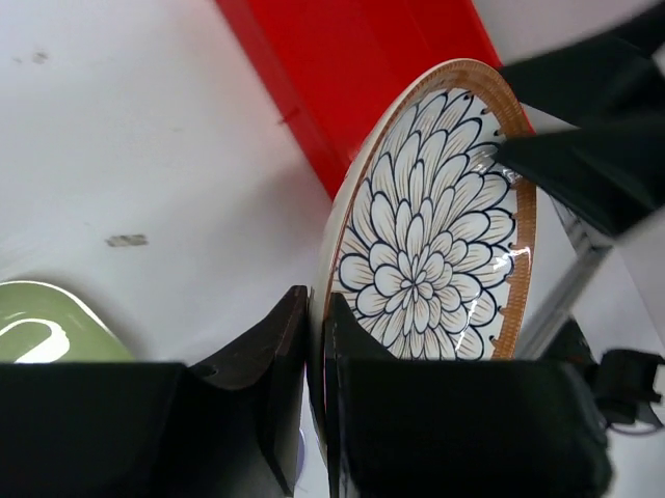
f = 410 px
<question>Along the viewing direction, how far away is the spot at 316,182? Answer in a sentence.</question>
<answer>The spot at 316,182 is at a depth of 0.450m.</answer>
<question>Looking at this photo, what's the depth of the spot at 320,212? Answer in a sentence.</question>
<answer>Relative to the camera, the spot at 320,212 sits at a depth of 0.448m.</answer>
<question>How far does the camera sit from the spot at 31,23? Answer in a sentence.</question>
<answer>In this image, the depth of the spot at 31,23 is roughly 0.335m.</answer>
<question>camera to the spot at 16,163 distance pls
Answer in a sentence.</question>
<answer>The spot at 16,163 has a depth from the camera of 0.320m.</answer>
<question>Report the depth value at the spot at 566,340. Answer in a sentence.</question>
<answer>The spot at 566,340 has a depth from the camera of 0.619m.</answer>
<question>Need depth of the spot at 32,216 from the camera. Answer in a sentence.</question>
<answer>The spot at 32,216 sits 0.322m from the camera.</answer>
